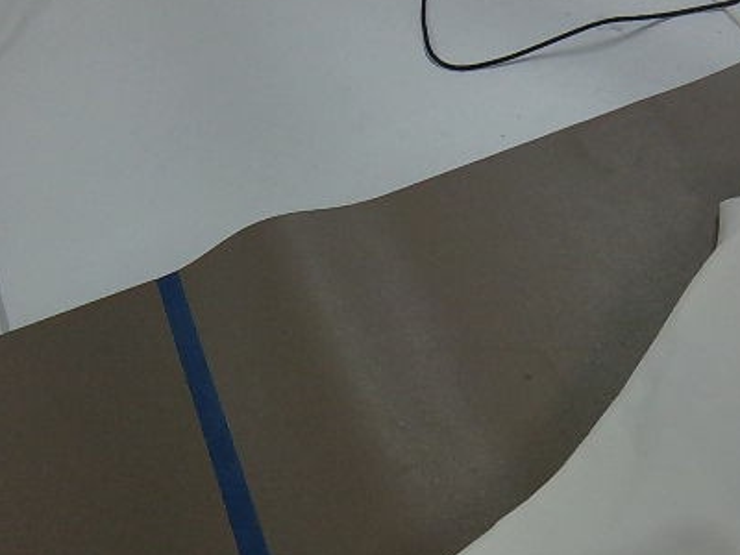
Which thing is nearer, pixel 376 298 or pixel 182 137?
pixel 376 298

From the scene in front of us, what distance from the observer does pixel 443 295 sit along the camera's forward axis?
1.195 ft

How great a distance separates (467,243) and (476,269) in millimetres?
15

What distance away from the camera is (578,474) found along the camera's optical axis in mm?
305

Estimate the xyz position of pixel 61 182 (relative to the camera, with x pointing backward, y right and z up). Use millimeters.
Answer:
(-595, -203, 62)

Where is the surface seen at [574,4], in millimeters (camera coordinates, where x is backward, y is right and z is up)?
(-637, 150, 199)

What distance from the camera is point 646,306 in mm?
347

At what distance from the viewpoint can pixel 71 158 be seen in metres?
0.609

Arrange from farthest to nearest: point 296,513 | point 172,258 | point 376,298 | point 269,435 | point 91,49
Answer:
point 91,49 → point 172,258 → point 376,298 → point 269,435 → point 296,513

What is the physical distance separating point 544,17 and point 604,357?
1.222 feet

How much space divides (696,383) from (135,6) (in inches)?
21.63

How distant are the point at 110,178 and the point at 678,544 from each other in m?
0.442

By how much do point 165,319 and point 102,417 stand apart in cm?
5.0

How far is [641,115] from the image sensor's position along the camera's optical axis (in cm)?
41.2

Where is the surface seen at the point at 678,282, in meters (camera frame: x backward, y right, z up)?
(-0.354, 0.130, -0.002)

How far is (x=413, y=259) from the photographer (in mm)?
378

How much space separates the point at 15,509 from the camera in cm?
33.2

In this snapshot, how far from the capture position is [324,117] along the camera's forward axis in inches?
23.63

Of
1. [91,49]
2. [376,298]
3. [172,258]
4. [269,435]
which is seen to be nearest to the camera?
[269,435]

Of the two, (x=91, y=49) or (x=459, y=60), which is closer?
(x=459, y=60)

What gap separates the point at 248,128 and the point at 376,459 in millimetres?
339

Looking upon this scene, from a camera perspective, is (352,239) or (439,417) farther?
(352,239)

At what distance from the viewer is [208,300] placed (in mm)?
379
